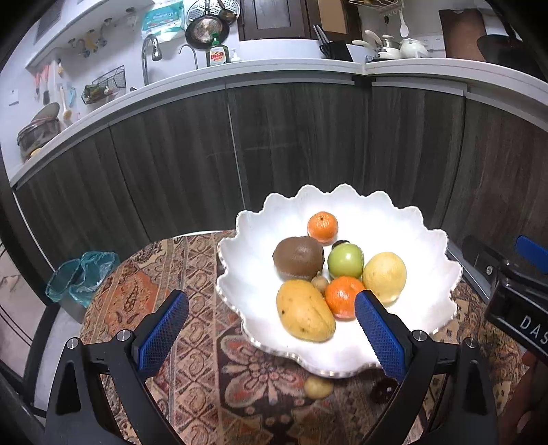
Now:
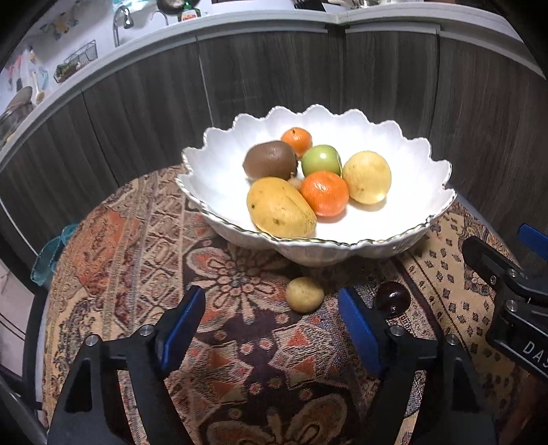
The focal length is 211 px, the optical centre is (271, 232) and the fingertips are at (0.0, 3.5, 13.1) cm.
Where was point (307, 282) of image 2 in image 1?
[322, 379]
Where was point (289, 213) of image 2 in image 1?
[313, 324]
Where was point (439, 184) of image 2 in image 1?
[448, 288]
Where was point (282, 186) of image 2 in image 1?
[309, 295]
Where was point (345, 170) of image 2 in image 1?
[366, 275]
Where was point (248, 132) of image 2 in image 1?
[277, 213]
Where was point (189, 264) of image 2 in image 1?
[223, 348]
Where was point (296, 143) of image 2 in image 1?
[323, 231]
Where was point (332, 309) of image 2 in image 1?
[339, 396]
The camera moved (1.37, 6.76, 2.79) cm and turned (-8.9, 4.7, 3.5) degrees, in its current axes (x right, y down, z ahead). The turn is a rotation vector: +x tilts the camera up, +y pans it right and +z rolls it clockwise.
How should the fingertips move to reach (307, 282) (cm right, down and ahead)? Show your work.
Match in image 1: (322, 379)
Lens distortion: too large to triangulate
Depth by eye ≈ 14.0 cm
Right of the camera = (x - centre x) * depth / focal length = (307 - 271) * 14.0 / 211 = 2.4 cm
Down from the camera = (y - centre y) * depth / focal length = (282 - 232) * 14.0 / 211 = 3.3 cm
From the fingertips = (right, down, depth) - fingertips = (2.4, 3.3, 14.0) - (0.0, 3.5, 13.1) = (2.4, -0.2, 0.9) cm
Would the fingertips close on that exact spot? maybe
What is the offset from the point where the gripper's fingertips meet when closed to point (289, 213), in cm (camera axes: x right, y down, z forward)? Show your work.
Match in image 1: (313, 324)
Lens distortion: too large to triangulate
Depth by eye ≈ 16.3 cm
Right of the camera = (x - centre x) * depth / focal length = (289 - 271) * 16.3 / 211 = 1.4 cm
Down from the camera = (y - centre y) * depth / focal length = (213 - 232) * 16.3 / 211 = -1.5 cm
From the fingertips = (right, down, depth) - fingertips = (1.4, -1.5, 16.3) - (0.0, 3.5, 13.1) = (1.4, -5.0, 3.2) cm
Would the fingertips close on that exact spot? no
